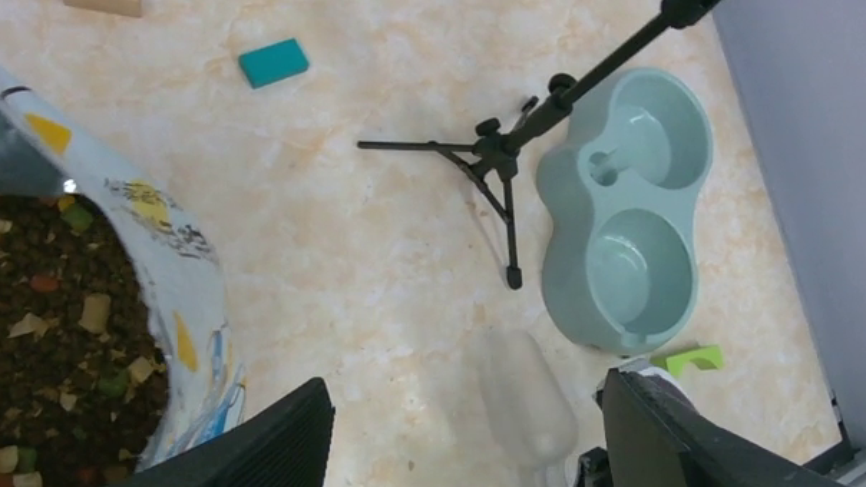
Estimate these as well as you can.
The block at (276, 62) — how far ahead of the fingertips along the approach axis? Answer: Roughly 39.5 cm.
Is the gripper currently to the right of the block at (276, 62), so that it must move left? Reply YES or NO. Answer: YES.
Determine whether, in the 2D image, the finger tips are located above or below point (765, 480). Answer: Above.
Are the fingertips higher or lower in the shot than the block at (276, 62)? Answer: Lower.
